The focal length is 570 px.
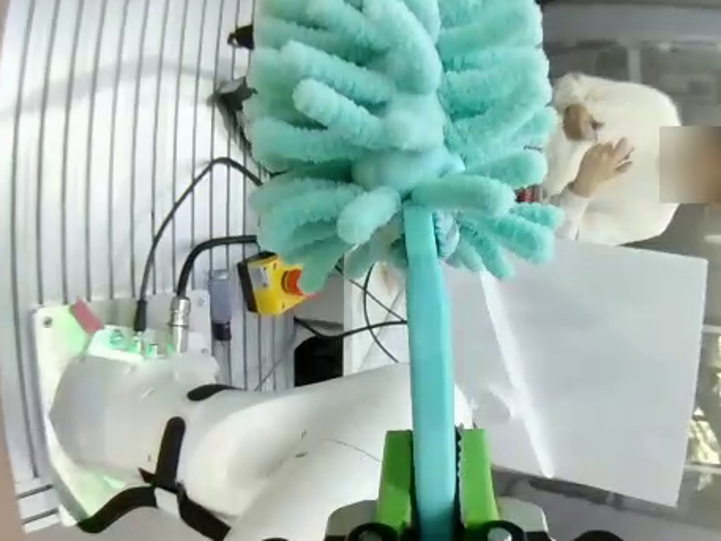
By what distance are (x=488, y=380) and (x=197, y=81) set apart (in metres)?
0.550

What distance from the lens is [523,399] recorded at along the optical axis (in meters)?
0.780

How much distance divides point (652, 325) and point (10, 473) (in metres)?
0.622

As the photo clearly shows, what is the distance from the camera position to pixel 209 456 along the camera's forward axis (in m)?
0.415

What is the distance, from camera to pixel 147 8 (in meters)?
0.597

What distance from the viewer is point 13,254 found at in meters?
0.492

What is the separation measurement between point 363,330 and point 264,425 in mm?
387

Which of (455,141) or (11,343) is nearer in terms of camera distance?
(455,141)

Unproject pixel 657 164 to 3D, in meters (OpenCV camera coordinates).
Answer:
(0.759, -0.284, 1.323)

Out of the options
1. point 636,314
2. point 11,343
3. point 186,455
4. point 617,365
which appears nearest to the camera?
point 186,455

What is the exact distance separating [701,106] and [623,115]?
1163mm

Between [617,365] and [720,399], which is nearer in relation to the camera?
[617,365]

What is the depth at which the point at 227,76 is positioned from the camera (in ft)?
2.349

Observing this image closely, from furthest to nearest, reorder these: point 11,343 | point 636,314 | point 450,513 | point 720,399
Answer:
1. point 720,399
2. point 636,314
3. point 11,343
4. point 450,513

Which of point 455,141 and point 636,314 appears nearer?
point 455,141

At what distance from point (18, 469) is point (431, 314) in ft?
1.825

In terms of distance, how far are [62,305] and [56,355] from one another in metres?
0.053

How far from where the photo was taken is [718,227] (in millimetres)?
2092

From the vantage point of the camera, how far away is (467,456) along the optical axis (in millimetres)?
126

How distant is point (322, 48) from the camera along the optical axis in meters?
0.123

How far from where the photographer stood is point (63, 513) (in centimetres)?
52.4

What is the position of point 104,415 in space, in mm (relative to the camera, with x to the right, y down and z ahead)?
(-242, 133, 490)

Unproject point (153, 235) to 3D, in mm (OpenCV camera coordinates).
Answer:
(-241, -43, 638)
